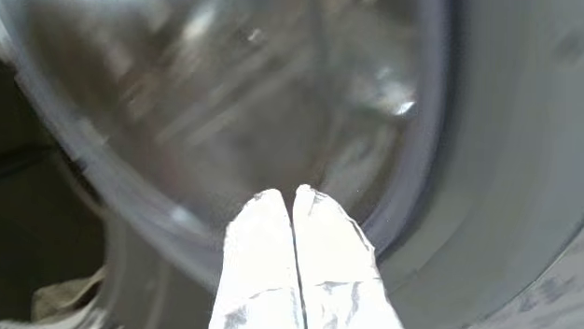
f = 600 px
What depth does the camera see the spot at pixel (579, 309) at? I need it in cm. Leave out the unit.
48.5
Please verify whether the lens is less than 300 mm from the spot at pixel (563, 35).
Yes.
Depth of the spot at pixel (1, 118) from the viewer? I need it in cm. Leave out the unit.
120.9
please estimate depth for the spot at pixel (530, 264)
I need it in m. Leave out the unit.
0.289
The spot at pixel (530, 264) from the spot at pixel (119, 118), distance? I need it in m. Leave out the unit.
0.332
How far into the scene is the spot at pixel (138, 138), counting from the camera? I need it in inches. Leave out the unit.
19.1
